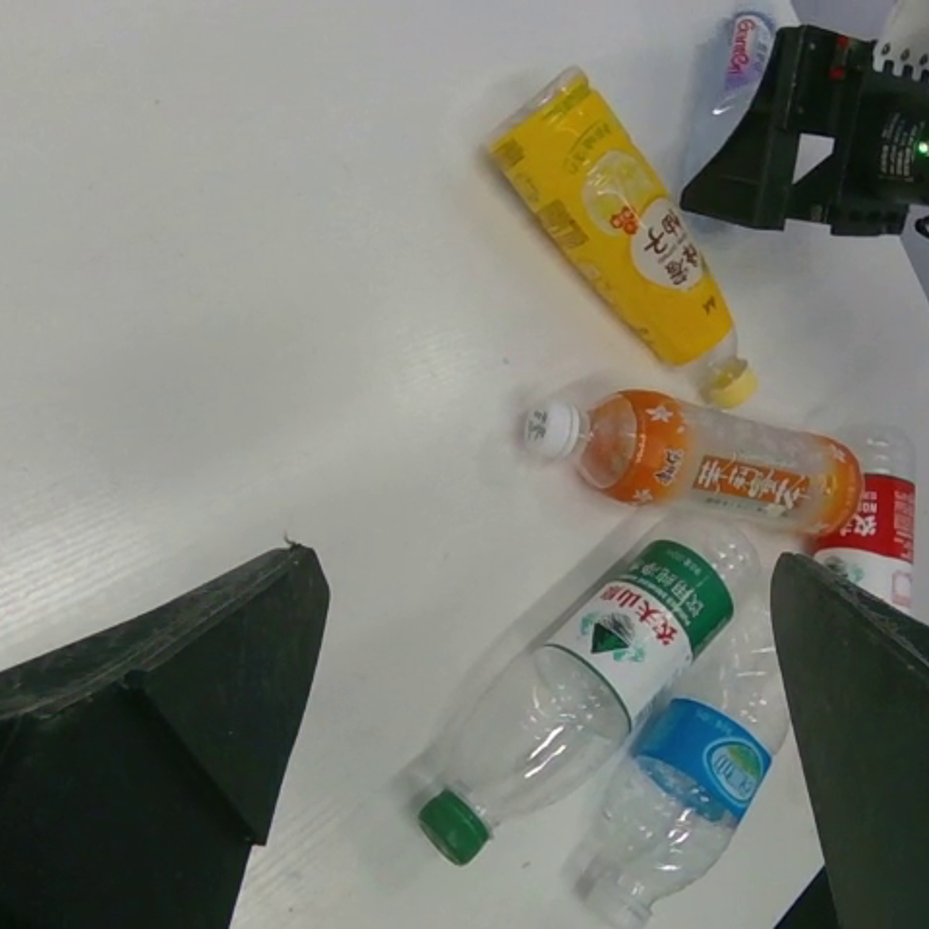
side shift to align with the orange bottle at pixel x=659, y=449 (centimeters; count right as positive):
4.9
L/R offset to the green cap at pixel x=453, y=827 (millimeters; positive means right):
-48
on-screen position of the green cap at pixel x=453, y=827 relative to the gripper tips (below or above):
below
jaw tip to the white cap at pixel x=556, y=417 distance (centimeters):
28.6
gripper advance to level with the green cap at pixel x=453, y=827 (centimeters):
3.0
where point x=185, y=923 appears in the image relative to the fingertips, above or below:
below
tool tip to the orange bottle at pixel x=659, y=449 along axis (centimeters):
20.7
